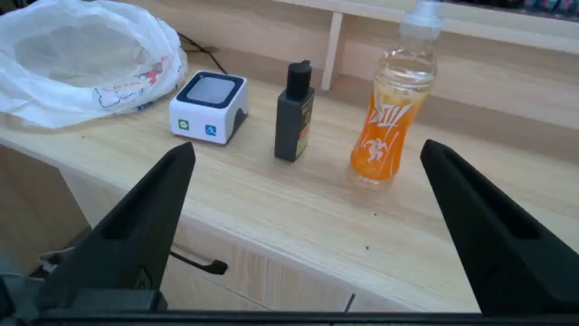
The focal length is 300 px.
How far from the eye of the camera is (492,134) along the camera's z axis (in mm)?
552

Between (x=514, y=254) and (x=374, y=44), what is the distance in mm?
638

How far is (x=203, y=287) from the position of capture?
51.0 centimetres

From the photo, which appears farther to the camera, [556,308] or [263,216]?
[263,216]

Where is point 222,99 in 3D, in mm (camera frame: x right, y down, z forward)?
(-105, -102, 468)

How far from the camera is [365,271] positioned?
0.34 metres

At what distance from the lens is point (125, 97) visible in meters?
0.51

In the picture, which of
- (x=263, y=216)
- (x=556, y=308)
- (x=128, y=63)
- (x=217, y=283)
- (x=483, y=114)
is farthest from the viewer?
(x=128, y=63)

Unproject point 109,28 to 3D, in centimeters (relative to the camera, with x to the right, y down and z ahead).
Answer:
(-37.8, -28.6, 62.0)

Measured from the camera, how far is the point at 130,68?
2.161ft

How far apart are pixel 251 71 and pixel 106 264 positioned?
0.67m

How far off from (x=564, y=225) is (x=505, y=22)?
0.34 meters

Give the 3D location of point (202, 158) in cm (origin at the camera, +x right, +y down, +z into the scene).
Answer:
(-13.3, -0.7, 45.5)

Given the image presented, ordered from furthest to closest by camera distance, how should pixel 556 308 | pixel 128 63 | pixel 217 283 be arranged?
1. pixel 128 63
2. pixel 217 283
3. pixel 556 308

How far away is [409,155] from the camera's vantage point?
1.592 ft

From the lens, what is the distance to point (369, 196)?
0.42m

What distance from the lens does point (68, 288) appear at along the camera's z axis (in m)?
0.06

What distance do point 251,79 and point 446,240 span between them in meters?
0.50

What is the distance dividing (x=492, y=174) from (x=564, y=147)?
0.19m

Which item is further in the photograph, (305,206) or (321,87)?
(321,87)

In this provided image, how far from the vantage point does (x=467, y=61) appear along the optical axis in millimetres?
574

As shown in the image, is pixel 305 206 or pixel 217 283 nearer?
pixel 305 206

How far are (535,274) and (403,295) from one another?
0.955 feet
